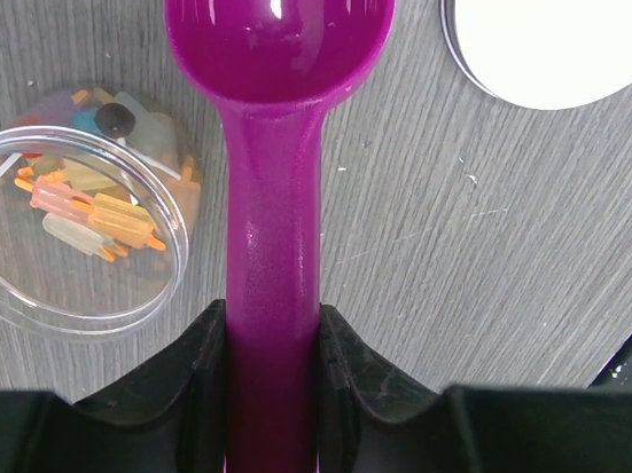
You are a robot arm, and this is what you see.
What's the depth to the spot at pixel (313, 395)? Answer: 11.4 cm
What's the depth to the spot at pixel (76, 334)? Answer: 18.8 cm
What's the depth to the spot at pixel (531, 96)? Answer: 18.8 cm
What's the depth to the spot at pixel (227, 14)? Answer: 11.8 cm
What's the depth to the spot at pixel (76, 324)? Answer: 18.8 cm
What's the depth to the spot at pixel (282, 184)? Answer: 10.8 cm
